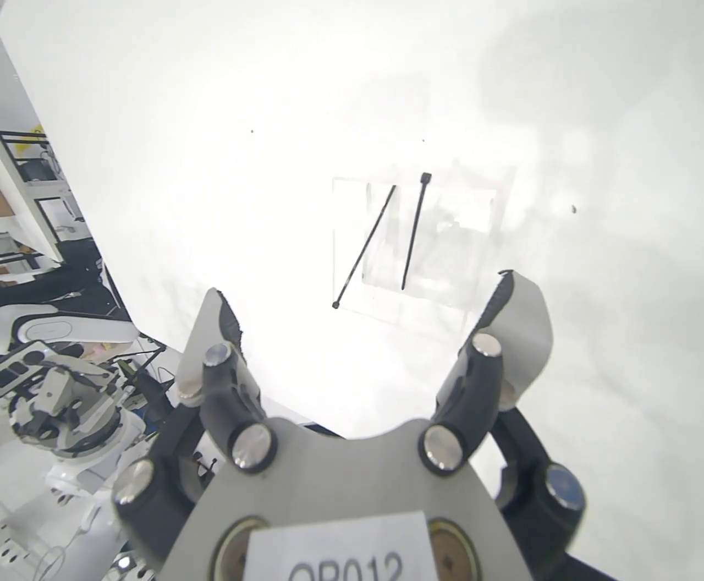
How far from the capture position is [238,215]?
27.7 cm

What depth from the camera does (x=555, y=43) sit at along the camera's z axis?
11.5 cm

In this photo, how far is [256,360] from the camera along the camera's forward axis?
14.81 inches

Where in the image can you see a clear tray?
[338,241]

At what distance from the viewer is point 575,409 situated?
0.164 m

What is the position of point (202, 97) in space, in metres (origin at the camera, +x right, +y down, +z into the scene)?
(-0.158, -0.164, 0.231)

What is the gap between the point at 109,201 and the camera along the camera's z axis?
1.324ft

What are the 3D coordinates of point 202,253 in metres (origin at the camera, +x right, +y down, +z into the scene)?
(-0.237, -0.026, 0.345)

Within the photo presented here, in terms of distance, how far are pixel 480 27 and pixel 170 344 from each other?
727 millimetres

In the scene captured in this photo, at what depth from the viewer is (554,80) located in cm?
11.9

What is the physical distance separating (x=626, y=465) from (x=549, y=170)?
0.646ft

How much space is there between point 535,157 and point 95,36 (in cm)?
45.3

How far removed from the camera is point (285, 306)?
0.295 meters

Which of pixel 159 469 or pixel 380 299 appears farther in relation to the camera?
pixel 380 299

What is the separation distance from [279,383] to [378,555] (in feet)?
1.198

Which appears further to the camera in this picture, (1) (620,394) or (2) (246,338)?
(2) (246,338)

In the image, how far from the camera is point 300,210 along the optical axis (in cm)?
23.0

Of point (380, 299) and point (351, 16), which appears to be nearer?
point (351, 16)
